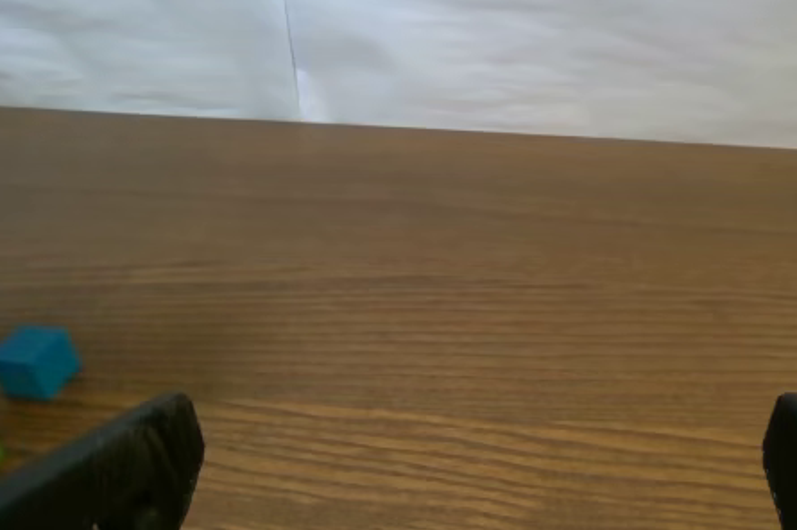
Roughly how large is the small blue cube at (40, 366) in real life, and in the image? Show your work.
Real span ≈ 3.9 cm
Edges: (10, 336), (62, 388)
Span in the image = sqrt((62 - 10)^2 + (388 - 336)^2) = 74 px
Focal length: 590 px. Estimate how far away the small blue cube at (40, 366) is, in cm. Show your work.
Distance = focal length * real span / span in the image = 590 * 3.9 / 74 = 31.1 cm
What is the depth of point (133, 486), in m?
0.084
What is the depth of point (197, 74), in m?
0.625
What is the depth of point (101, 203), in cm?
48.9
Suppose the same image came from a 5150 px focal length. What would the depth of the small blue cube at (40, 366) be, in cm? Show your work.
Distance = focal length * real span / span in the image = 5150 * 3.9 / 74 = 271.4 cm
